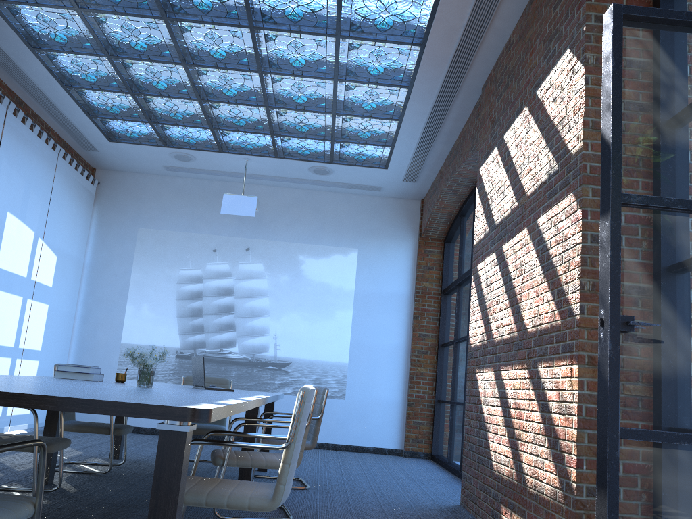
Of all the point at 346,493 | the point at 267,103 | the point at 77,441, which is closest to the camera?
the point at 346,493

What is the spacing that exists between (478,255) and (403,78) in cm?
196

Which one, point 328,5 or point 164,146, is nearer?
point 328,5

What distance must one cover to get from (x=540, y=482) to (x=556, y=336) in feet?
2.83

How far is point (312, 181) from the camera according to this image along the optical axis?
9159 mm

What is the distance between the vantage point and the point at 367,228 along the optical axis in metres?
9.54

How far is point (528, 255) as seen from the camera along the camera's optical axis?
4.10 meters

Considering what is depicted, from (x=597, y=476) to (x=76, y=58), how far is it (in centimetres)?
624

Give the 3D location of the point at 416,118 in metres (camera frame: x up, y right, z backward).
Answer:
(1.87, 0.80, -6.80)

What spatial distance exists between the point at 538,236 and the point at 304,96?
11.7 feet

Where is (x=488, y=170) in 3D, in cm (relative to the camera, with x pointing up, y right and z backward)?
(102, 129, -543)

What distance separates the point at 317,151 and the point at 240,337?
10.1 ft

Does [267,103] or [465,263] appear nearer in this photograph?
[267,103]

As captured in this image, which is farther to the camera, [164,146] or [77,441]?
[164,146]

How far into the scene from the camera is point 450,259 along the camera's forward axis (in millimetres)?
9251

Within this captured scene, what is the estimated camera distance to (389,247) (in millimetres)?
9497

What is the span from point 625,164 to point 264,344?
7.43 meters

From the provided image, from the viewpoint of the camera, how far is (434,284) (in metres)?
9.32

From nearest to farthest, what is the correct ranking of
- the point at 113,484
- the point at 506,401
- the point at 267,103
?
the point at 506,401, the point at 113,484, the point at 267,103

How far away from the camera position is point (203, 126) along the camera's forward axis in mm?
7554

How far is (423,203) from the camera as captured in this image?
9.54 meters

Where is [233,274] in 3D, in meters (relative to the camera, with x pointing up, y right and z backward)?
(0.14, -1.75, -9.32)

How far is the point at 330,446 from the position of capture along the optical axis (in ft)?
29.3
